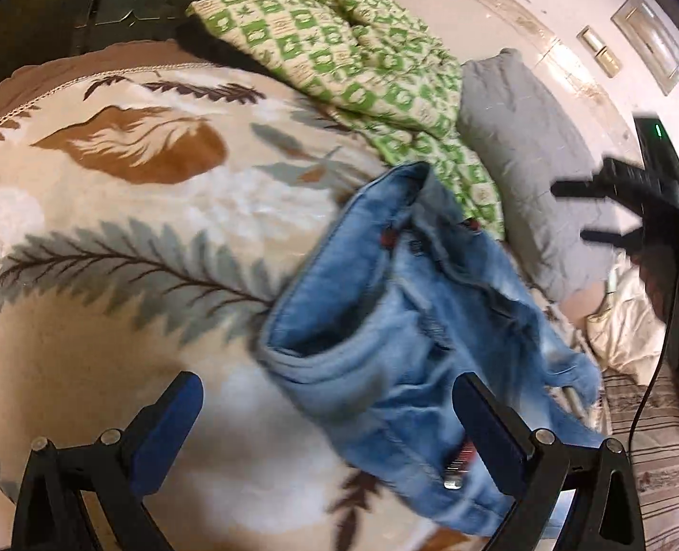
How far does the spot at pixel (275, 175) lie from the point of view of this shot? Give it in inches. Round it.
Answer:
9 in
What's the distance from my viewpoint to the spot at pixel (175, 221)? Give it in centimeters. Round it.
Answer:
15 cm
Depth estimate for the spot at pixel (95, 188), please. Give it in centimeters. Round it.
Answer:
13 cm
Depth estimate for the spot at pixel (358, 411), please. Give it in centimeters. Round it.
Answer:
13 cm
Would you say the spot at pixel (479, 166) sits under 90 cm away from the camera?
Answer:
yes
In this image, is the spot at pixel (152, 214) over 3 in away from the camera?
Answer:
yes
